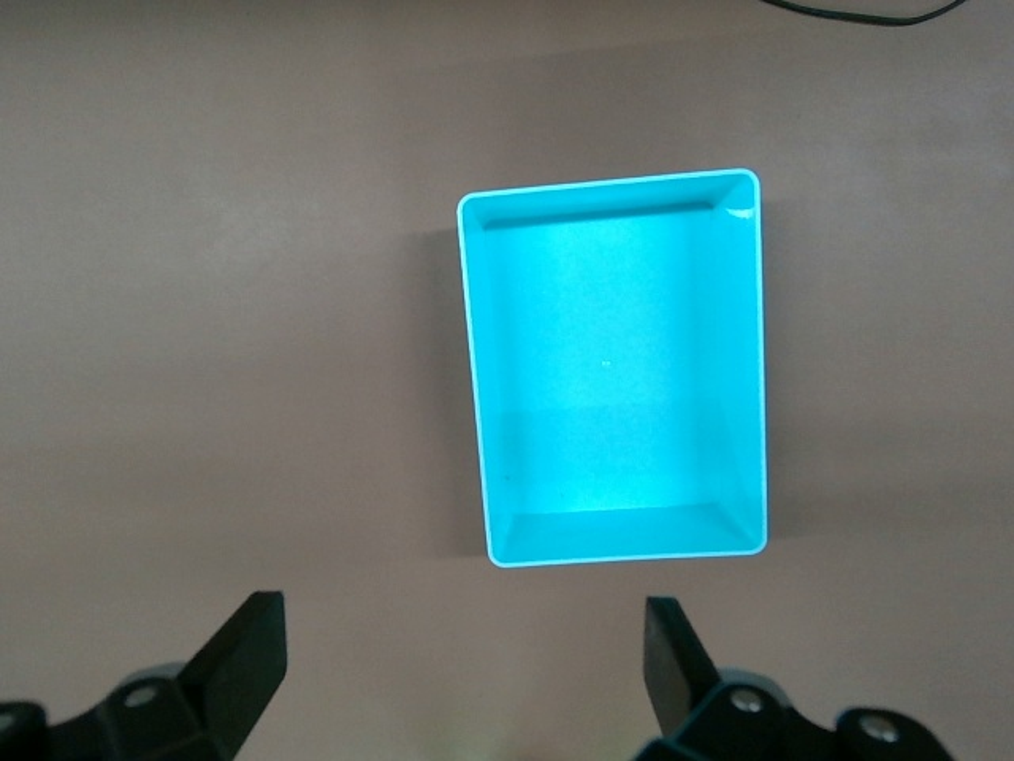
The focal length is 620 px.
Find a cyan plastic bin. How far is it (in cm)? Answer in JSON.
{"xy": [613, 308], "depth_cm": 61.1}
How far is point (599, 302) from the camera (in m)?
0.611
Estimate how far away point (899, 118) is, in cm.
57.0
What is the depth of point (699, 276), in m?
0.602
